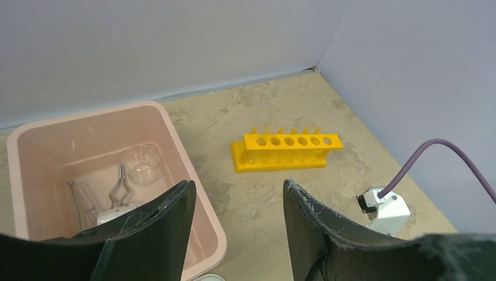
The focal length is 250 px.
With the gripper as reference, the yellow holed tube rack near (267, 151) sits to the right.
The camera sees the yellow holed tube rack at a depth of 51.5 cm.
